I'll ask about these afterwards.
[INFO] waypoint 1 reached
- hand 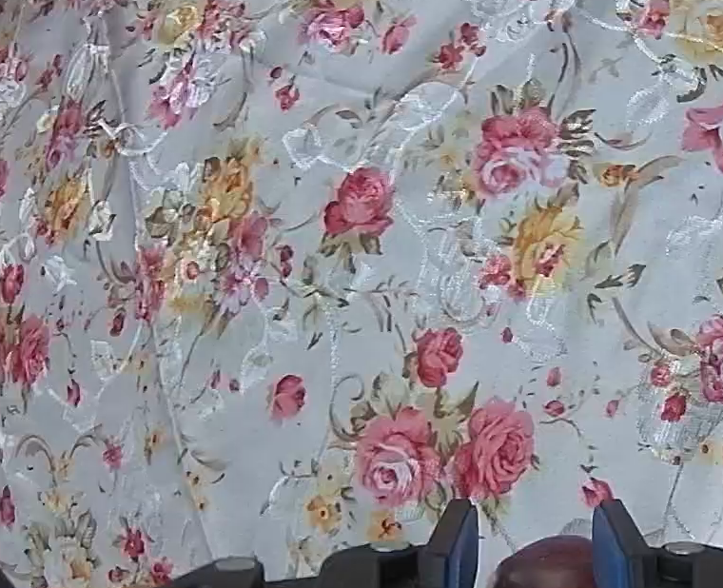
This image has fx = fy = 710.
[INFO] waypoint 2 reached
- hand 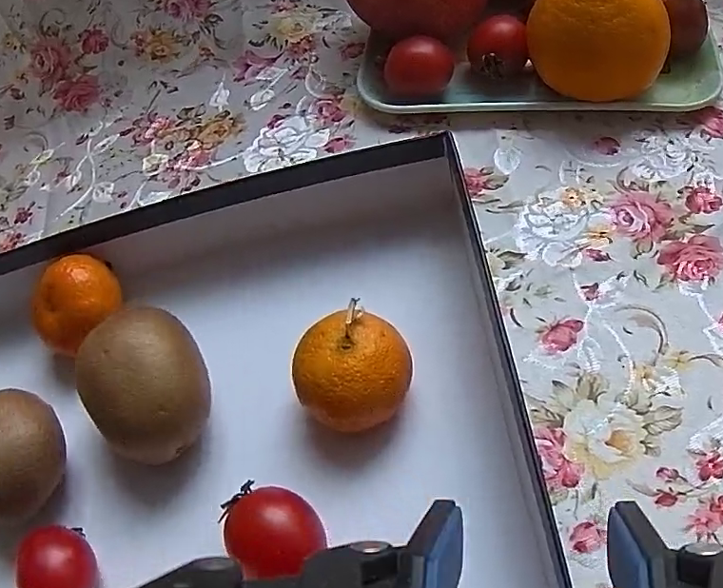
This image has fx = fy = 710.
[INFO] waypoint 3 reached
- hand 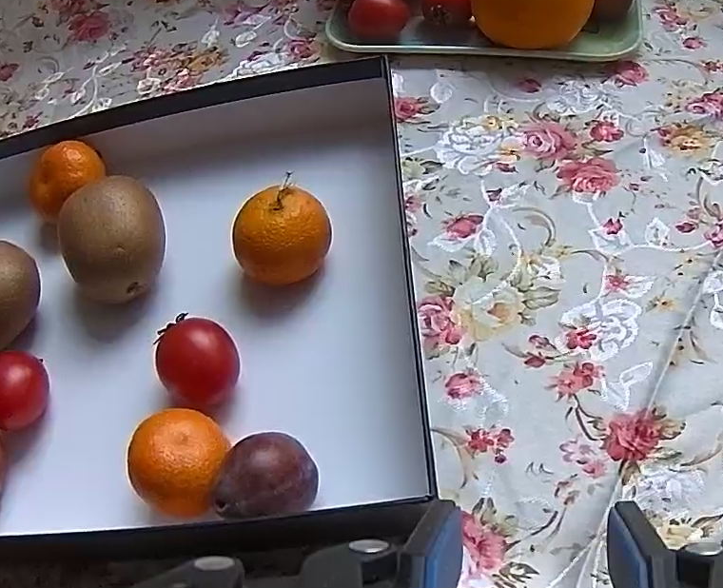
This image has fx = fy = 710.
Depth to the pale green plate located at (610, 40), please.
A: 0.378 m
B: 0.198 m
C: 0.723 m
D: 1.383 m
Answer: A
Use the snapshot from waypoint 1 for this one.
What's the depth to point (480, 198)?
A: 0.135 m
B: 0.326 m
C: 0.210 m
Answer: C
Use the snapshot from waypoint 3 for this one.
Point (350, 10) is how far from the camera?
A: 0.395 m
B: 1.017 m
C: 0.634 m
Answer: A
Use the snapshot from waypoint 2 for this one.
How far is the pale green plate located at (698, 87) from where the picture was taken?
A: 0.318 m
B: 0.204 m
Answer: A
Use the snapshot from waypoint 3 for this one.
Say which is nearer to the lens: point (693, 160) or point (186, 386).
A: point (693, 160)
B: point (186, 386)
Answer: B
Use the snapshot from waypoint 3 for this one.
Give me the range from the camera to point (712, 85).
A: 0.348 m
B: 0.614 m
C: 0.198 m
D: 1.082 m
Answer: A
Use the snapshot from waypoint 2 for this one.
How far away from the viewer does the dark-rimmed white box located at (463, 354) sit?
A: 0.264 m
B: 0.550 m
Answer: A
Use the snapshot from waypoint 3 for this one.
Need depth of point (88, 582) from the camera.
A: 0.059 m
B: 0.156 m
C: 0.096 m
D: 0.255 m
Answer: D
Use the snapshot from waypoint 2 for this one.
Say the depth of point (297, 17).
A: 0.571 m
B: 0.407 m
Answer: B
